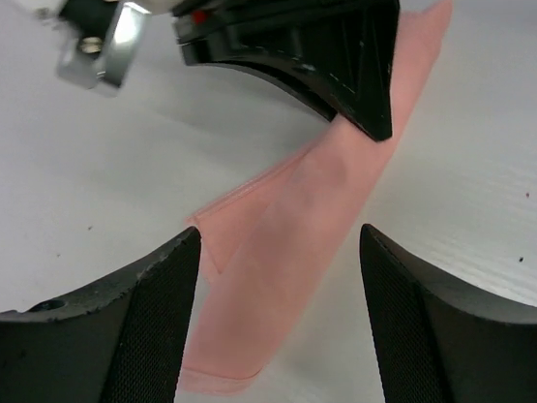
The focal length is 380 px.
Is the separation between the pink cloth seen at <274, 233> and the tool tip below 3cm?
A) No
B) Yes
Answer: A
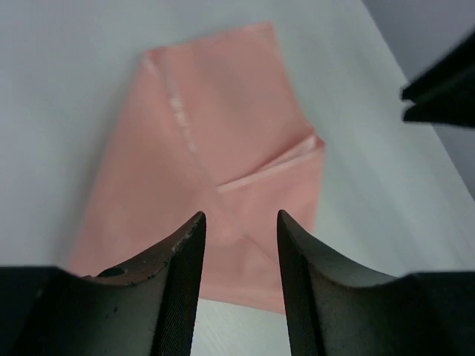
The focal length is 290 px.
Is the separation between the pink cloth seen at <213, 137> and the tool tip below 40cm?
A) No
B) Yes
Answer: B
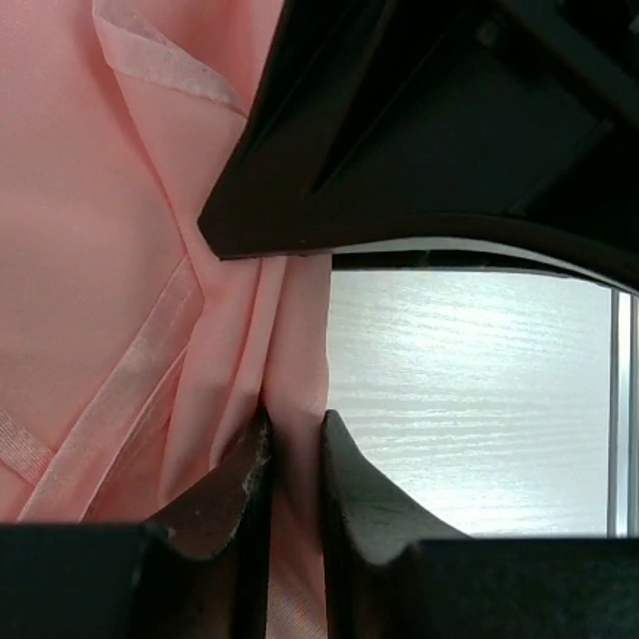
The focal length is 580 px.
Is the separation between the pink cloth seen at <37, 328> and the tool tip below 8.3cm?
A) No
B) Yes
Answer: B
